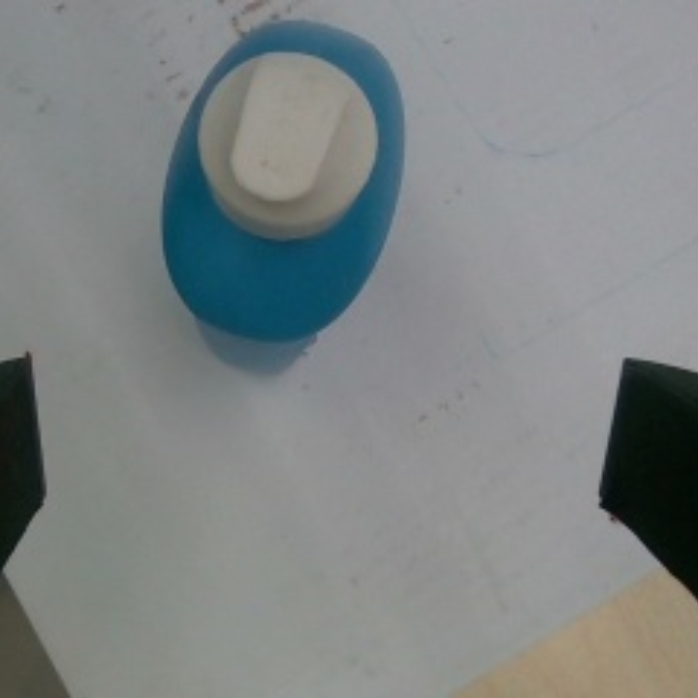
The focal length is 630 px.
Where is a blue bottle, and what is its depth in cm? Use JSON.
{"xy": [286, 170], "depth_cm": 10.6}
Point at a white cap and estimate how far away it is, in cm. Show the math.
Position in the image: (289, 123)
Endpoints: (221, 207), (349, 79)
Apparent size = sqrt((349 - 221)^2 + (207 - 79)^2) = 181 px
Actual size ≈ 3.2 cm
Depth = focal length * actual size / apparent size = 630 * 3.2 / 181 = 11.1 cm
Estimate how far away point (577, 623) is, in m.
0.296
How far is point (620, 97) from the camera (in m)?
0.312
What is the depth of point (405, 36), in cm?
31.3
